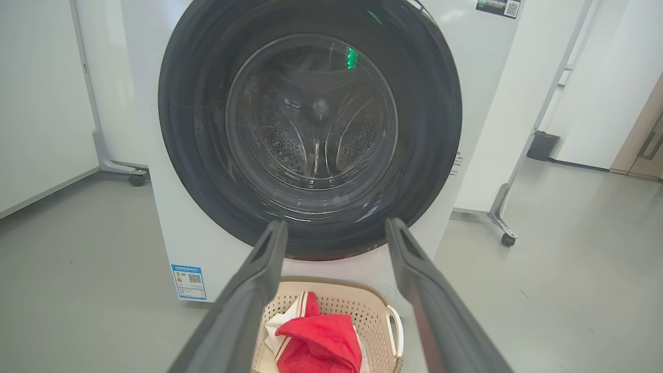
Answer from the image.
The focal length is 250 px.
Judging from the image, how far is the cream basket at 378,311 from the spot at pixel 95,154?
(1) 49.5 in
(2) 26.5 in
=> (1)
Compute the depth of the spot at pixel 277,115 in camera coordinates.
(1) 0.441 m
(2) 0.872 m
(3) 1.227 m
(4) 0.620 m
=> (1)
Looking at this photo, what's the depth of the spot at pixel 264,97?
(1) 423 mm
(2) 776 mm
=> (1)
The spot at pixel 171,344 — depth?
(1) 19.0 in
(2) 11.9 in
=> (1)
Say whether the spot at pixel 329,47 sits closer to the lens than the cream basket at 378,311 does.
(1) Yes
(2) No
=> (1)
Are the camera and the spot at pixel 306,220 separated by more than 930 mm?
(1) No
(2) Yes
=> (1)
